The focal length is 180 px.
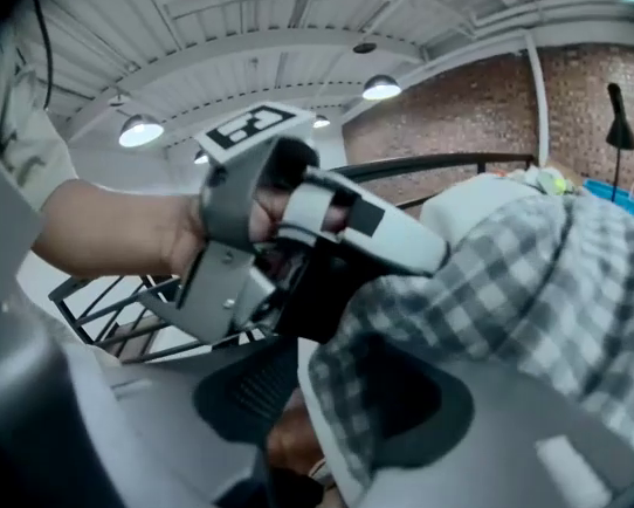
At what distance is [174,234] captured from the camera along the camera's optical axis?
0.118m

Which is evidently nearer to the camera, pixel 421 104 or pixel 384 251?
pixel 384 251

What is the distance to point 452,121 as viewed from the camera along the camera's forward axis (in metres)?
2.006

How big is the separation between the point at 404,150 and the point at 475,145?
173.9cm

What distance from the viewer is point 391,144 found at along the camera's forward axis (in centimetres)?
366.0

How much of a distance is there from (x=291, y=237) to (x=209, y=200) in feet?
0.171

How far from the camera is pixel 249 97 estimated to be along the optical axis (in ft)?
9.942

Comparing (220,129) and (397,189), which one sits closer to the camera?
(220,129)

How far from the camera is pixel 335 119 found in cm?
523.5

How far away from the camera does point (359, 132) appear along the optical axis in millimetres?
4690

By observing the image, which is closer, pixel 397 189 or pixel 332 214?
pixel 332 214

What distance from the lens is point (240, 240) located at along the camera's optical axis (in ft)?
0.317

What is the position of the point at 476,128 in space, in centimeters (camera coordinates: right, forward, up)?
(233.9, 167.5, 190.1)

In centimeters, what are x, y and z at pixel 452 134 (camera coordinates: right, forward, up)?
(222.5, 212.1, 203.2)

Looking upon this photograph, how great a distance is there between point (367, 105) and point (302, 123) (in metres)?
5.477

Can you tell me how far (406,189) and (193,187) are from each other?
5.983m

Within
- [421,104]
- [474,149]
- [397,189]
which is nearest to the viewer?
[474,149]

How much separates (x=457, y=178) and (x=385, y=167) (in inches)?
114.13

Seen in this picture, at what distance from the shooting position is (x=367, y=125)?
4.207 metres

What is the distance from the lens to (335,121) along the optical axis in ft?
17.231

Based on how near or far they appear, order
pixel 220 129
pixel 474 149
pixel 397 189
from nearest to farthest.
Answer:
pixel 220 129, pixel 474 149, pixel 397 189

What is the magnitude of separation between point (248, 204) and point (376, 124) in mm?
5287

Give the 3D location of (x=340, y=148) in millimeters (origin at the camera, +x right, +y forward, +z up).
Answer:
(815, 5757, 3822)
